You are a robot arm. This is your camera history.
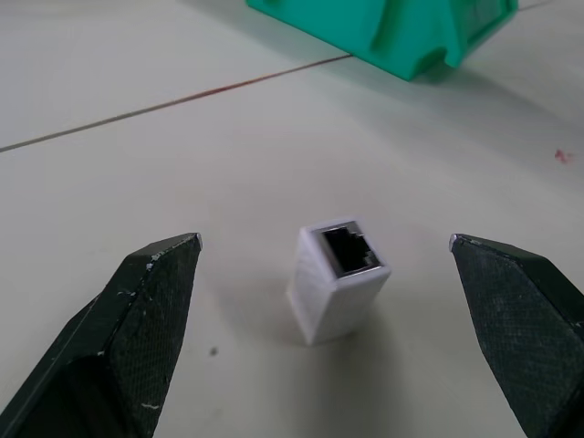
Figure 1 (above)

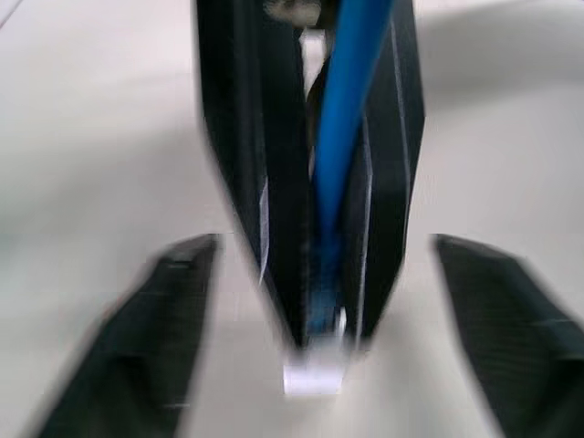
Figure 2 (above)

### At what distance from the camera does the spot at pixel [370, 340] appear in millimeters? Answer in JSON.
{"result_mm": 76}

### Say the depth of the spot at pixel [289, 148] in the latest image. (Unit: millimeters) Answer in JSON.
{"result_mm": 66}

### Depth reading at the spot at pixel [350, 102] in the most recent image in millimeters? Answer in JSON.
{"result_mm": 60}

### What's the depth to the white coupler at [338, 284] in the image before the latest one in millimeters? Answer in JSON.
{"result_mm": 97}

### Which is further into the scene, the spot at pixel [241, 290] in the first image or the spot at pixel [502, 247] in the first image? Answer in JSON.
{"result": "spot at pixel [241, 290] in the first image"}

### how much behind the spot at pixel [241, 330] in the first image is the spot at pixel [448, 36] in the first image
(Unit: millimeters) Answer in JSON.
{"result_mm": 78}

